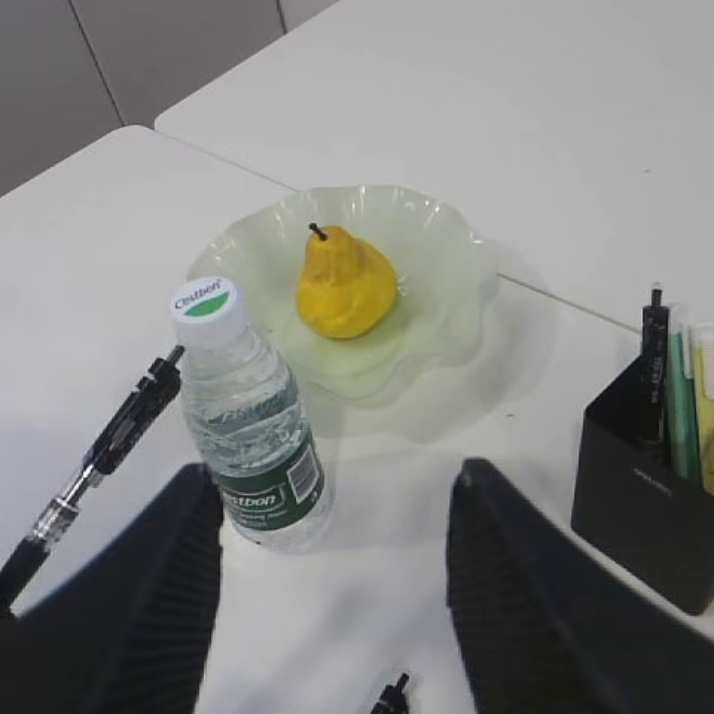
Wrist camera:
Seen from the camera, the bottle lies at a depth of 33.9 cm.
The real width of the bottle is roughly 5.3 cm.
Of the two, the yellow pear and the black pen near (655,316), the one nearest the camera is the black pen.
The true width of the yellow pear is 6.9 cm.
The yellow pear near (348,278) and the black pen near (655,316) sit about 20.9 cm from each other.
